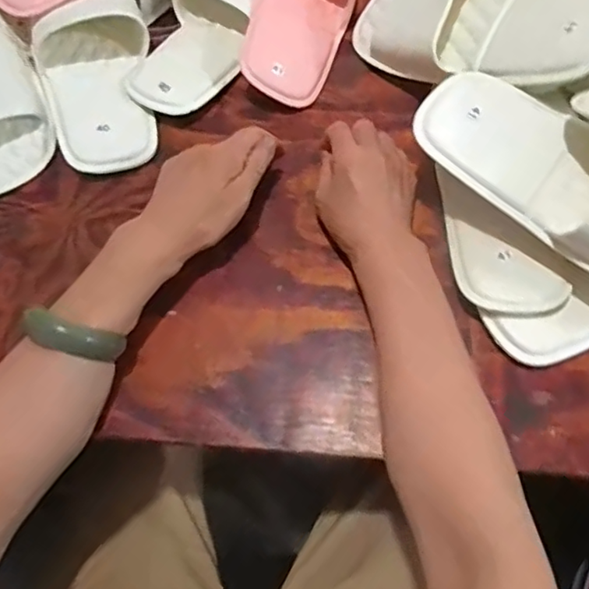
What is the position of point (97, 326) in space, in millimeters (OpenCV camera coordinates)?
(-129, 18, 414)

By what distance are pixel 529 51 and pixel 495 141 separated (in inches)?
2.97

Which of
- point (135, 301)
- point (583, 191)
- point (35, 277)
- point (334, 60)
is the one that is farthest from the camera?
point (334, 60)

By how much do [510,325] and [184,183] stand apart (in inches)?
10.09

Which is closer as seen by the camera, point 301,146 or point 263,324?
point 263,324

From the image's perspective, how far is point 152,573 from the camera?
560 millimetres

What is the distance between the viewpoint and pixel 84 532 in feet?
1.85

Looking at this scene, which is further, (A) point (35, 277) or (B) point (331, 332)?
(A) point (35, 277)

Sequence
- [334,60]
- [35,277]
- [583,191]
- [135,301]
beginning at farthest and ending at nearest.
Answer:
[334,60]
[35,277]
[135,301]
[583,191]

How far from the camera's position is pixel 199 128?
53.0 cm

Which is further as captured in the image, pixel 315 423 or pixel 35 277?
pixel 35 277

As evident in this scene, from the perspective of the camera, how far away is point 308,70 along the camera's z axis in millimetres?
524

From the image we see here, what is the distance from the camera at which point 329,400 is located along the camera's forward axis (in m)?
0.42

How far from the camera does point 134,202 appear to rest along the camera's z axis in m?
0.50

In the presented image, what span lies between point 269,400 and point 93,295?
0.14 meters

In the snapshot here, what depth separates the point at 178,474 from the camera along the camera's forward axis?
600 millimetres

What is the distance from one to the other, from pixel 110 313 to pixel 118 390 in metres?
0.06

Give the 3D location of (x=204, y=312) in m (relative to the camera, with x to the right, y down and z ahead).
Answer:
(-0.066, 0.010, 0.456)

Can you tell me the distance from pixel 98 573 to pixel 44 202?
305mm

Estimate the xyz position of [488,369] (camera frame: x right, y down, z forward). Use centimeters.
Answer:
(13.8, 5.2, 41.6)

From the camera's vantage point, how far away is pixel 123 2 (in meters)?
0.54

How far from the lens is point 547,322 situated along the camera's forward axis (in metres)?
0.41

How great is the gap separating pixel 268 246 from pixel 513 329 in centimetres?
19.7
